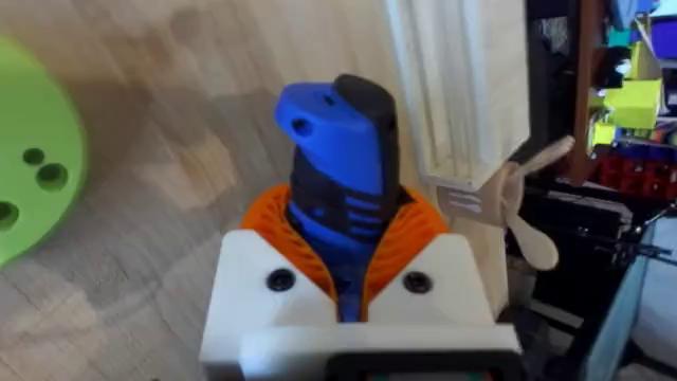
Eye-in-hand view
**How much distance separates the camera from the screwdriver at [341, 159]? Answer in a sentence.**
The screwdriver at [341, 159] is at a depth of 15.6 centimeters.

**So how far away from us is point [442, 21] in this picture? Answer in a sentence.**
Point [442, 21] has a depth from the camera of 28.5 centimeters.

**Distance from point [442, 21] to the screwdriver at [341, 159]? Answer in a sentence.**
A straight line from the screwdriver at [341, 159] to point [442, 21] would be 18.5 centimeters long.

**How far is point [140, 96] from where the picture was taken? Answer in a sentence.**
The estimated depth of point [140, 96] from the camera is 17.5 centimeters.

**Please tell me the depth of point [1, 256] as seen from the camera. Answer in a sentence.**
Relative to the camera, point [1, 256] sits at a depth of 13.2 centimeters.

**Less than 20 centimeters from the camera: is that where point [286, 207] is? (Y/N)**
Y

